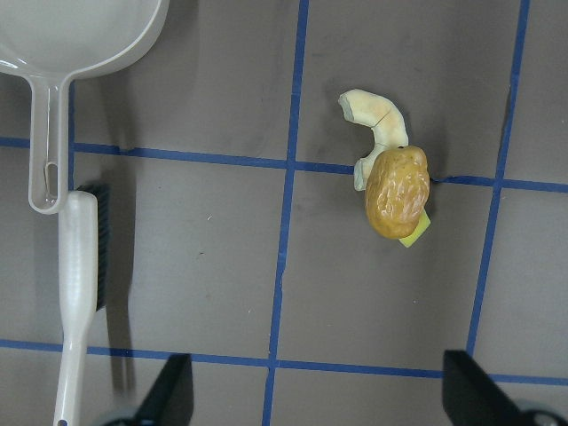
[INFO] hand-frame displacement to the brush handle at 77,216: 21.7 cm to the left; 3.0 cm up; 24.4 cm forward
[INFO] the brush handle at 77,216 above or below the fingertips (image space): Above
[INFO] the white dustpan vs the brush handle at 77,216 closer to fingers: The brush handle
